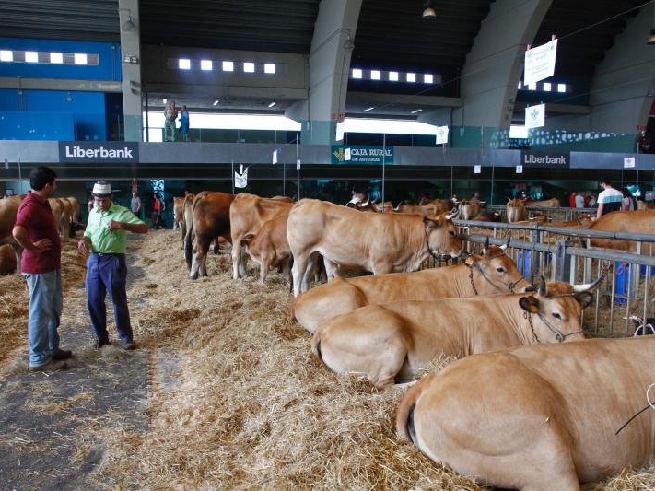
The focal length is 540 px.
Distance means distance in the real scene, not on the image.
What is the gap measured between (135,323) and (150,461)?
3804 millimetres

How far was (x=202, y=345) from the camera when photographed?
5.92m

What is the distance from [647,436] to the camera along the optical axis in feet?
9.01

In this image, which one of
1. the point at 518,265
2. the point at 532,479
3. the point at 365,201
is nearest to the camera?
the point at 532,479

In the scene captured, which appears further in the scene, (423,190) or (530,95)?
(530,95)

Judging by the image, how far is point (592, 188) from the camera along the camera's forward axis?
2692 centimetres

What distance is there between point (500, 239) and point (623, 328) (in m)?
1.61

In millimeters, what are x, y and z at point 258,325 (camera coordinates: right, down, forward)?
(-764, 886, 6004)

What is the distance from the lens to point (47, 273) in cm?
534

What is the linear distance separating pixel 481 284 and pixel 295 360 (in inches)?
85.0

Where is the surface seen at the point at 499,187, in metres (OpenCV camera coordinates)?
(8.29, -2.79, 26.34)

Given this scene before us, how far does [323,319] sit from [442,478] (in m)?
2.81

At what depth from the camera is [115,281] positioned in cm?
585

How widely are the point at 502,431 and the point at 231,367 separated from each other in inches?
115

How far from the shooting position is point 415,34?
2884cm

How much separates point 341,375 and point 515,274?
2.30 meters

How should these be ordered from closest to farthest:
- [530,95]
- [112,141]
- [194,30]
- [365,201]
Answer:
1. [365,201]
2. [112,141]
3. [194,30]
4. [530,95]

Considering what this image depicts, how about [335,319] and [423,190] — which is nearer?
[335,319]

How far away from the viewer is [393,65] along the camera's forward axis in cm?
3141

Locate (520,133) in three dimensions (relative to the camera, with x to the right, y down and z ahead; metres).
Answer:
(9.55, -5.58, 27.17)

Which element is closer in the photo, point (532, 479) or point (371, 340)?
point (532, 479)

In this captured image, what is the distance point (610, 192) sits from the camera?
39.7 feet

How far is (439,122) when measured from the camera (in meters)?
33.6
